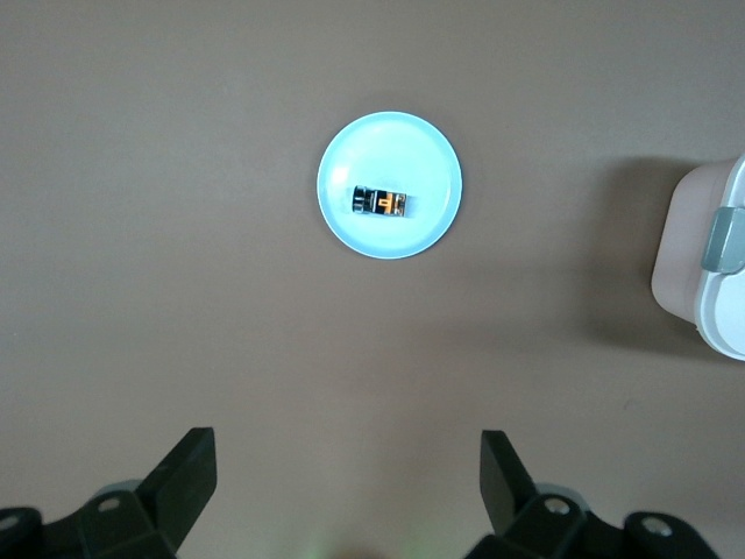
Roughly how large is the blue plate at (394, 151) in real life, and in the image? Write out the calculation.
Physical size: about 18.4 cm
Edge pixels: (389, 112), (389, 257)
Apparent size = 257 - 112 = 145 px
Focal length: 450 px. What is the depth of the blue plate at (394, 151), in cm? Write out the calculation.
Depth = focal length * physical size / apparent size = 450 * 18.4 / 145 = 57.1 cm
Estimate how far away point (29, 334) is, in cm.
64.0
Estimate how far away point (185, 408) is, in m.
0.653
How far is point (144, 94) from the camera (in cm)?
58.3
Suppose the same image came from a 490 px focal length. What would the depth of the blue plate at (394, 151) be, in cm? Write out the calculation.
Depth = focal length * physical size / apparent size = 490 * 18.4 / 145 = 62.2 cm
